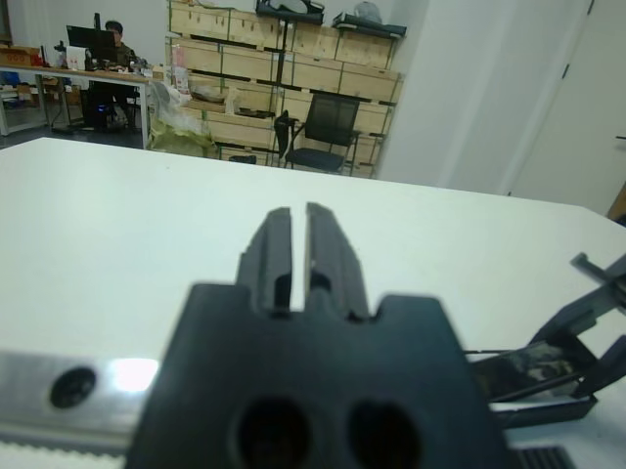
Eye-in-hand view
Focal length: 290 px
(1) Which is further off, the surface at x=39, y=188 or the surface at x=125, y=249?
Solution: The surface at x=39, y=188.
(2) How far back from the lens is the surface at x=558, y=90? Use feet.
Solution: 7.3 ft.
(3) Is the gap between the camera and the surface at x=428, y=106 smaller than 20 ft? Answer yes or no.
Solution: Yes.
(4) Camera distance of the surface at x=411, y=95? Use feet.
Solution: 7.9 ft.
